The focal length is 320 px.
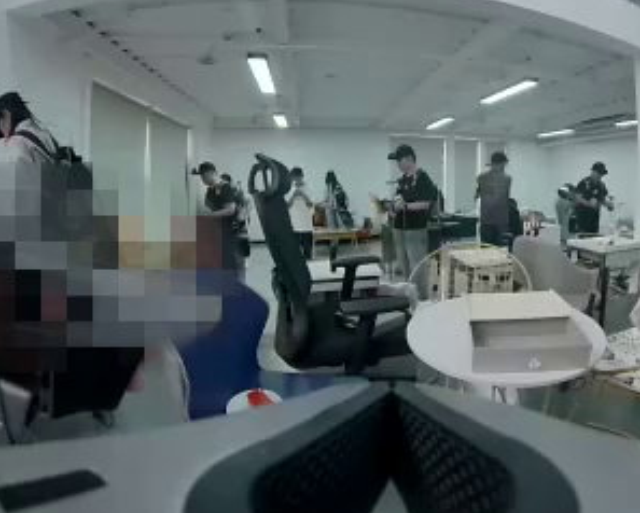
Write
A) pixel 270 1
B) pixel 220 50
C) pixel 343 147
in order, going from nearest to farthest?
pixel 270 1
pixel 220 50
pixel 343 147

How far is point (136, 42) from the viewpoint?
9.922ft

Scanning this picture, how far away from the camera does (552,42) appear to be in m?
2.41

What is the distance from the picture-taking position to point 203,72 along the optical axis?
13.449 feet

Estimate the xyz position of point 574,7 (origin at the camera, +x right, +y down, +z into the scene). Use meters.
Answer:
(1.880, -1.966, 1.612)

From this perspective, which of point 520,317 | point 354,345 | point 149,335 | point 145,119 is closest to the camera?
point 149,335

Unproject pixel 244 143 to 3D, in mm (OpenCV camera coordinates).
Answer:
(-1363, -1943, 5604)

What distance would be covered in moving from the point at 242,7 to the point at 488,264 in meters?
2.94

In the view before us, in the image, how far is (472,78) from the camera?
3810 mm

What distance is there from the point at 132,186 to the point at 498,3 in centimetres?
471.0

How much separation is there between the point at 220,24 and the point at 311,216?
2674 mm

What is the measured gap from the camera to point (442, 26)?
2.55 m

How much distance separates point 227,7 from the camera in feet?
8.01

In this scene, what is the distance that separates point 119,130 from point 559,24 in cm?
486.3

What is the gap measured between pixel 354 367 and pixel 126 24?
141.57 inches

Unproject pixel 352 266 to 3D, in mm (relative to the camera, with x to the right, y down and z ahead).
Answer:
(159, 50, 1635)

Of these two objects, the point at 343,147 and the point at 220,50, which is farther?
the point at 343,147

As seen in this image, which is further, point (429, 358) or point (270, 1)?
point (270, 1)

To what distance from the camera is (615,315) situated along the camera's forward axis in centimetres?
201.8

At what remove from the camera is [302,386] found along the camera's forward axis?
1006mm

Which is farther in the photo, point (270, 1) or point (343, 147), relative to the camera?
point (343, 147)

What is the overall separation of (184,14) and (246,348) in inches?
119.93

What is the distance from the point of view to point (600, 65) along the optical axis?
266.0 cm
